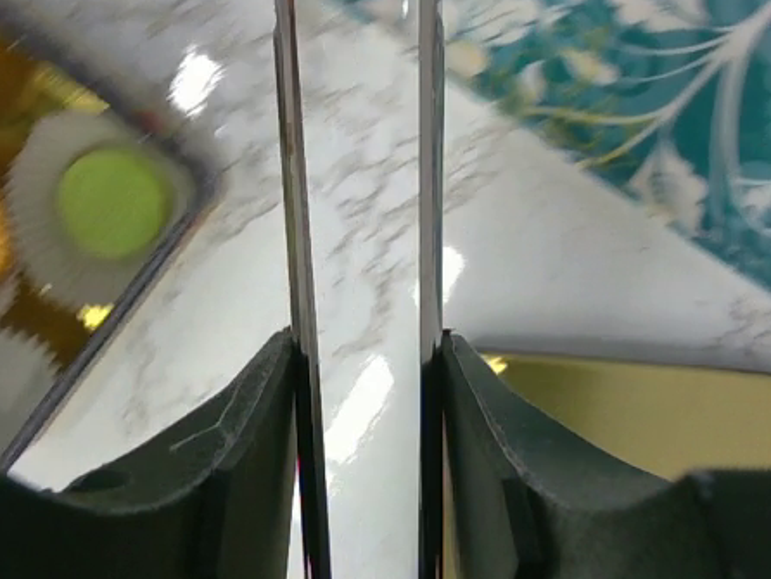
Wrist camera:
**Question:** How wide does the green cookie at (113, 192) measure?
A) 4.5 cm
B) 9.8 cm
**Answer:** A) 4.5 cm

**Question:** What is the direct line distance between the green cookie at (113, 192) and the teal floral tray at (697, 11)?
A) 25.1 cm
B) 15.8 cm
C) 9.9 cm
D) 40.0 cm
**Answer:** A) 25.1 cm

